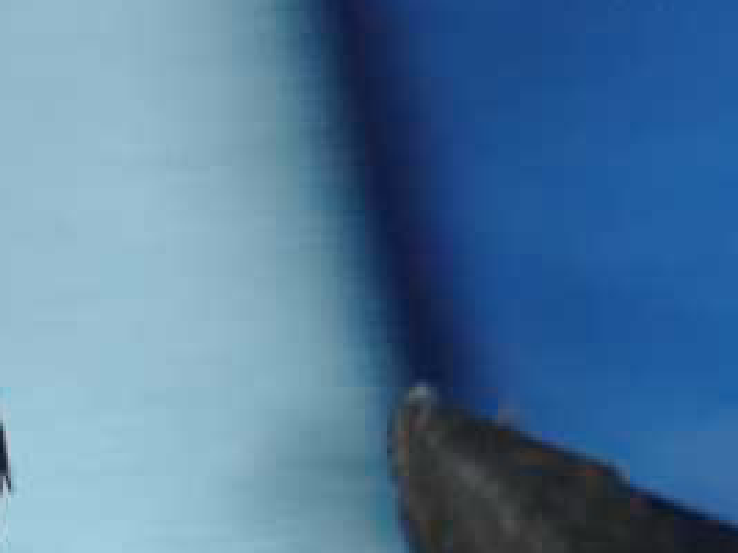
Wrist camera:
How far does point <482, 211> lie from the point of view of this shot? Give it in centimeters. Point <482, 211> sits about 21.2 cm away.
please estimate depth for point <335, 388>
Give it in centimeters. I'd estimate 21.1 cm.
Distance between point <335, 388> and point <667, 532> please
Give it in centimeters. 10.1 cm or so.
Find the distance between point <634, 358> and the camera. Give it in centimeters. The camera is 21.1 cm from point <634, 358>.
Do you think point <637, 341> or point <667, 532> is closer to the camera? Pretty sure it's point <667, 532>.
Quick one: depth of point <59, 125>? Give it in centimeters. Roughly 21.1 cm from the viewpoint.
